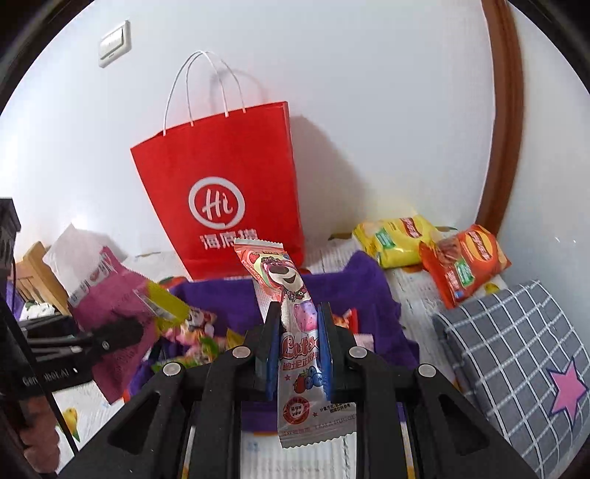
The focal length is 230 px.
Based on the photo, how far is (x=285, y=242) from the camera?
356mm

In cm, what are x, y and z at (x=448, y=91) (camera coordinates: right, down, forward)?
(29.1, -31.0, 28.6)

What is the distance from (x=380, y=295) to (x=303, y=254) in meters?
0.150

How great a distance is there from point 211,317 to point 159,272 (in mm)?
225

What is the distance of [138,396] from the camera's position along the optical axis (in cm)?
4.7

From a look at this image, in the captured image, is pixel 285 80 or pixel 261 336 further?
pixel 285 80

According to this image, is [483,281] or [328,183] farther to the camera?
[328,183]

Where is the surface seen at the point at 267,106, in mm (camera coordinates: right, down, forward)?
(-51, -228, 304)

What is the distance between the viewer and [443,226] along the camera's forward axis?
1.570 feet

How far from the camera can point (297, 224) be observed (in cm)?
33.9

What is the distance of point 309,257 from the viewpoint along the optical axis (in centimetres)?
43.4

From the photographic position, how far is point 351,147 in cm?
37.4

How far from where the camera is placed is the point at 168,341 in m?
0.269

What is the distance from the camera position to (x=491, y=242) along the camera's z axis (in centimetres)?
30.5

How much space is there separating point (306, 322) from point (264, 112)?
236mm

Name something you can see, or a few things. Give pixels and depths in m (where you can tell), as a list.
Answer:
- red-orange chip bag (464, 265): 0.290 m
- pink bag (110, 302): 0.117 m
- grey checked cushion (517, 361)
- long Lotso bear snack stick (291, 320): 0.104 m

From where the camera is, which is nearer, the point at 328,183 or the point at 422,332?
the point at 422,332

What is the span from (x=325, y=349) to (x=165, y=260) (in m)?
0.507
